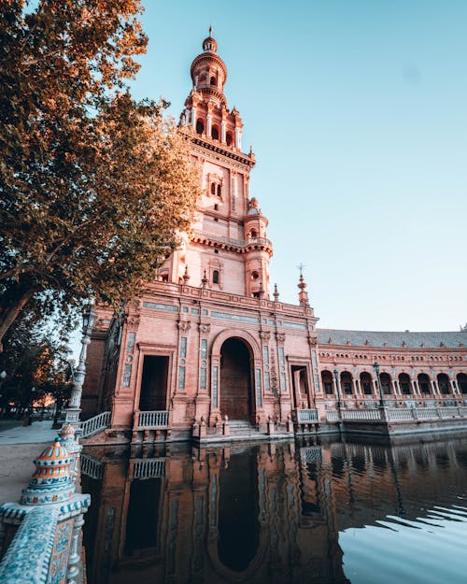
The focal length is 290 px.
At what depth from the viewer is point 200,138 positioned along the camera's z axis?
2930 cm

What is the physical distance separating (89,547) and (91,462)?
7.03m

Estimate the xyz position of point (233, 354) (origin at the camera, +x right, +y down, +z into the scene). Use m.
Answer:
(-0.04, 4.70, 21.64)

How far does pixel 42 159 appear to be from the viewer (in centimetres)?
812

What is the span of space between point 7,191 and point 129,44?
5.99m

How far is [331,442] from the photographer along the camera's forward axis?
15602 millimetres

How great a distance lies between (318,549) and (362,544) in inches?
28.7

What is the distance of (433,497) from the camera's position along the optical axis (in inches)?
253

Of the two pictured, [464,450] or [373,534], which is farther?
[464,450]

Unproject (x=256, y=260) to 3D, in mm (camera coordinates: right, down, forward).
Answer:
(2151, -2986, 27062)

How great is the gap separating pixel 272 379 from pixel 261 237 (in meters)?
13.6

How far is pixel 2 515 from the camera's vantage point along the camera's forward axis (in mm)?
2480

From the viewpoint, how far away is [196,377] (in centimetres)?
1722

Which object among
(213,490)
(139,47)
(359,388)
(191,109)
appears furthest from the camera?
(359,388)

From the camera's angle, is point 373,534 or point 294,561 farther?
point 373,534

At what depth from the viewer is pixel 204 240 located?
26.1 meters

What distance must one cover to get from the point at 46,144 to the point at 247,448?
14309mm

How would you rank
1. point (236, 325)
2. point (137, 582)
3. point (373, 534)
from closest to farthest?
point (137, 582)
point (373, 534)
point (236, 325)

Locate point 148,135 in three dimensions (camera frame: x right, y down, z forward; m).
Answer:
(-3.70, -6.75, 12.46)

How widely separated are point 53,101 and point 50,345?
23.9 metres

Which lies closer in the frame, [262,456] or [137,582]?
[137,582]

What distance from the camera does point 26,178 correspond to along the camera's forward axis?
8.51 meters

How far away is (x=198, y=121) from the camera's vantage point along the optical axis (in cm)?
3275
